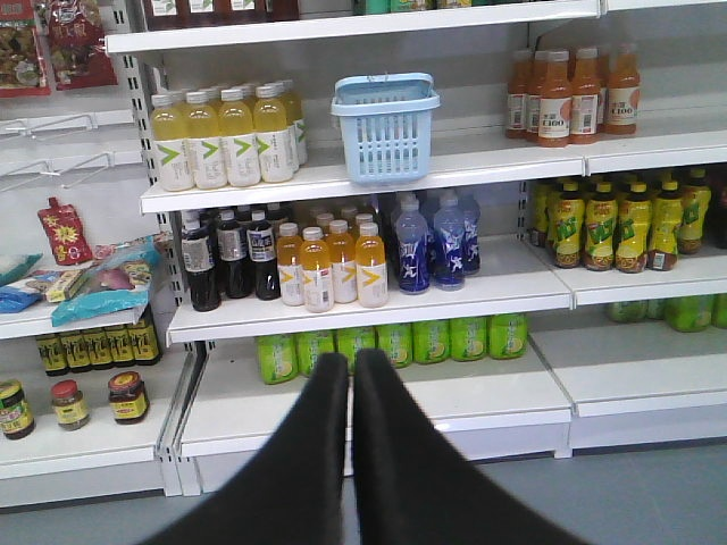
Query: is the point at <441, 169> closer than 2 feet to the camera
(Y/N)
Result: N.
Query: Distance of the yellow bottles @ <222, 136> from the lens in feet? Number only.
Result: 3.5
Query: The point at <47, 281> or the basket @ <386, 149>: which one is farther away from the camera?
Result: point at <47, 281>
